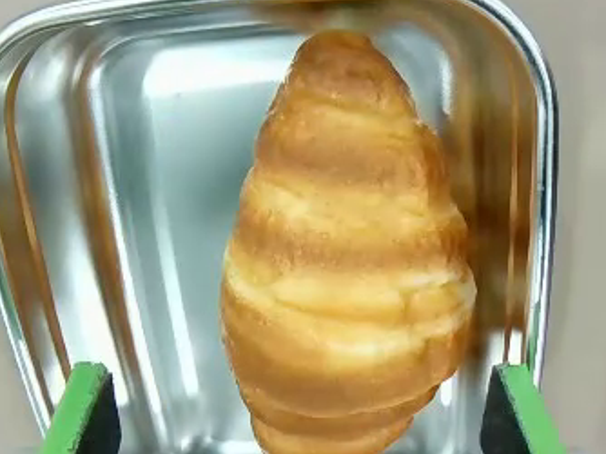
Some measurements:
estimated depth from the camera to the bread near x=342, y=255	15 centimeters
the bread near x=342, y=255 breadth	7 centimeters
